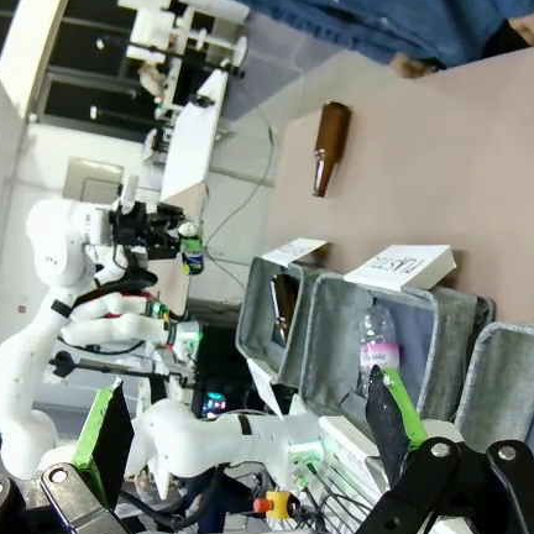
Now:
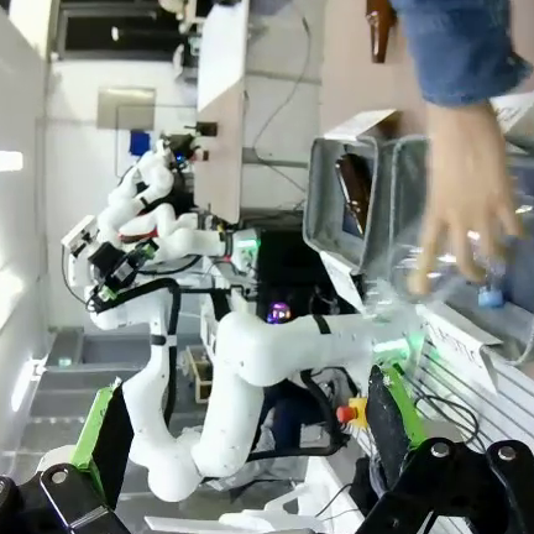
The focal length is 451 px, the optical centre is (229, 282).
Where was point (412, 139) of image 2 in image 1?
[330, 276]
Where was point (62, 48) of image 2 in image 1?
[41, 111]
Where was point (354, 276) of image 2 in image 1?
[273, 385]
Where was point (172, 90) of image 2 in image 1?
[140, 171]
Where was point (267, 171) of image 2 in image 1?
[217, 268]
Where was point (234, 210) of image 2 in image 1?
[180, 302]
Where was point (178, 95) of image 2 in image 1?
[145, 177]
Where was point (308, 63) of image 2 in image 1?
[270, 168]
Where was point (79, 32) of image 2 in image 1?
[60, 99]
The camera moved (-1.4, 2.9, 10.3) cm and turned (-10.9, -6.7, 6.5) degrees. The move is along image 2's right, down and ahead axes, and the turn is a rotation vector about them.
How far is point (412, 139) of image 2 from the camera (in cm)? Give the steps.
Same point in image 1: (330, 276)
Lens distortion: too large to triangulate
Estimated depth ≈ 52.1 cm
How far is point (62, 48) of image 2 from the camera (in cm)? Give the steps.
Same point in image 1: (41, 111)
Lens distortion: too large to triangulate
Estimated depth ≈ 472.7 cm
